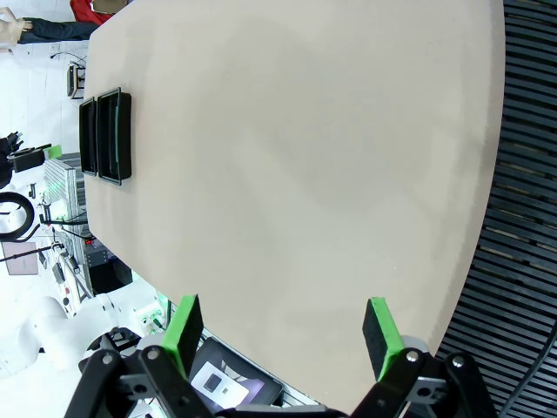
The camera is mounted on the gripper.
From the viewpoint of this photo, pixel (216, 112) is 0.382 m away.
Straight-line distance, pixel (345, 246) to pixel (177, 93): 0.331 m.
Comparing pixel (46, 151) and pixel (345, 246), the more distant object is pixel (46, 151).
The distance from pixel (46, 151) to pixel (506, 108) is 0.663 m.
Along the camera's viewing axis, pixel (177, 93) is 0.427 m out.
